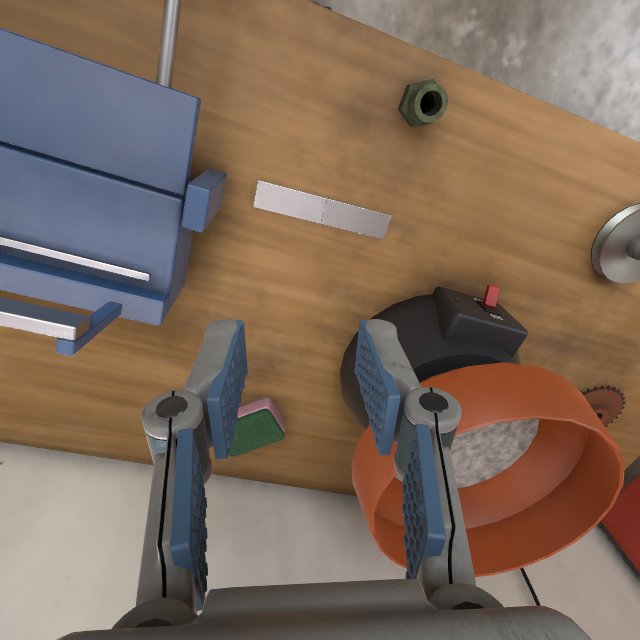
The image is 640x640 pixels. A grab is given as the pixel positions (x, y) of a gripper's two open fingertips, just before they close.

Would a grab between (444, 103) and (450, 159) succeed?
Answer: No

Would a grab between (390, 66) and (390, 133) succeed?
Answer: No

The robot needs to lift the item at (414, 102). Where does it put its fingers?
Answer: [[415, 137], [421, 67]]

